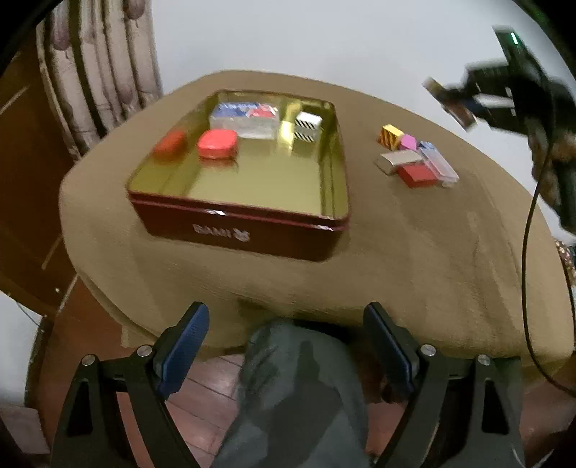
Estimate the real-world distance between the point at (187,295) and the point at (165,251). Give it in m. 0.053
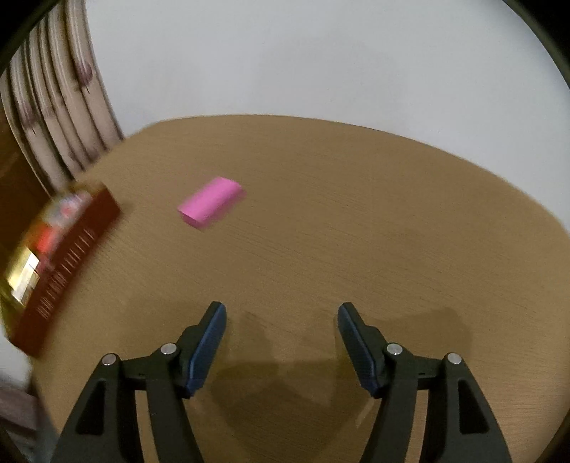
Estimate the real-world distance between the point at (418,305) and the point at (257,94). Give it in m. 0.504
